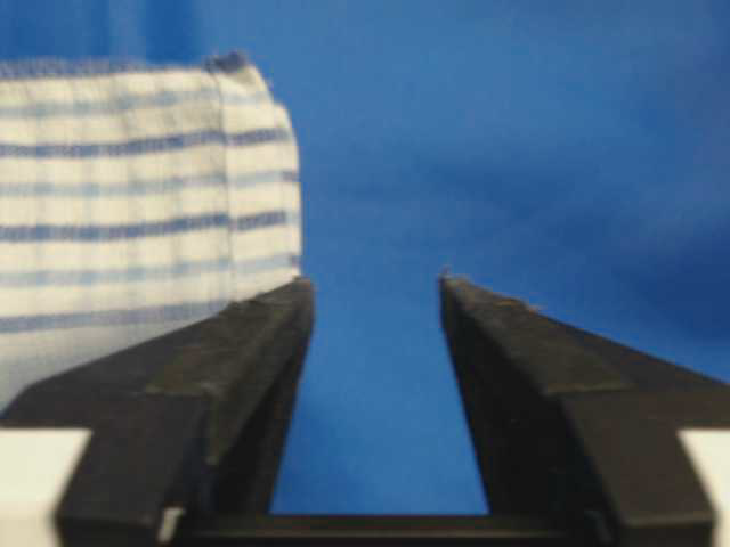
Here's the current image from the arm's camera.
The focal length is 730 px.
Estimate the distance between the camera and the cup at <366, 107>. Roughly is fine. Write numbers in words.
cup not found
Say the depth of the towel at <138, 205>. Roughly is fine. Write numbers in words.
twenty-two centimetres
The point at <305, 22> is how far from the camera? Roughly is fine. Write numbers in words.
twenty-seven centimetres
